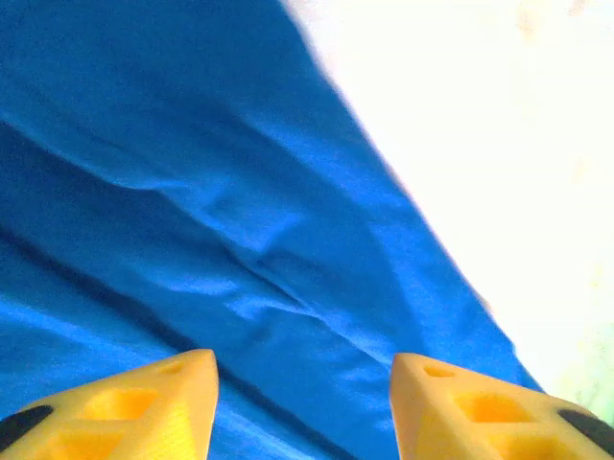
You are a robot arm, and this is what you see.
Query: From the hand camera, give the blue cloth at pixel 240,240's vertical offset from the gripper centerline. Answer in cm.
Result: up by 0.5
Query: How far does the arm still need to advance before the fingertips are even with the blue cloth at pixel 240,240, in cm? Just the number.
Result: 6.1
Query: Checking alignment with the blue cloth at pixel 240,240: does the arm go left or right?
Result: left
